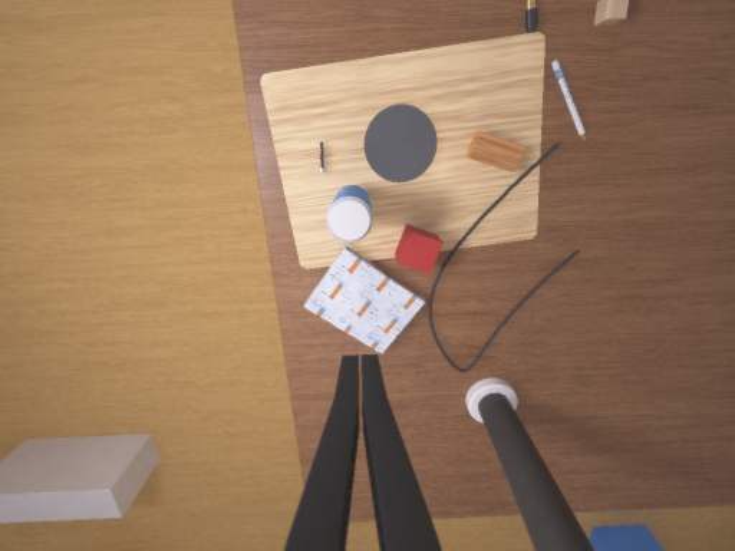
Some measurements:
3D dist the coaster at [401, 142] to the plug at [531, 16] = 21.4cm
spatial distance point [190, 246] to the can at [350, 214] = 105.0cm
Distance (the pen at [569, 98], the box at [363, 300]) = 40.3cm
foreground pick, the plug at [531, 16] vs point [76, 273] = the plug at [531, 16]
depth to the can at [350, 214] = 37.9cm
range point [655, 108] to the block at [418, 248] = 38.0cm
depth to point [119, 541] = 177.6cm
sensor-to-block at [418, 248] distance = 48.1cm
